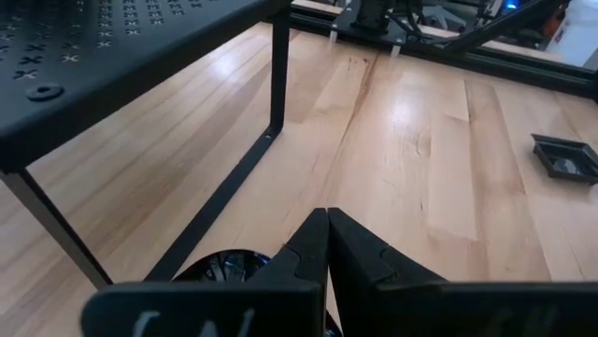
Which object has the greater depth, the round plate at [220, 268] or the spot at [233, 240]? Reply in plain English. I think the spot at [233, 240].
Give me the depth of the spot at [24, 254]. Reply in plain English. Approximately 0.196 meters.
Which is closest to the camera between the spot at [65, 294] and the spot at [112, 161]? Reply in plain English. The spot at [65, 294] is in front.
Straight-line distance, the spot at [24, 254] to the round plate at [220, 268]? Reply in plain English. Approximately 0.135 meters.
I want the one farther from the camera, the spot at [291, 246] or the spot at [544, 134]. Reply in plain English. The spot at [544, 134], it's more distant.
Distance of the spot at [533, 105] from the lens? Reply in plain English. Approximately 0.425 meters.
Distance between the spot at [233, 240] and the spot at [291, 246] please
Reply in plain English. The distance is about 0.156 meters.
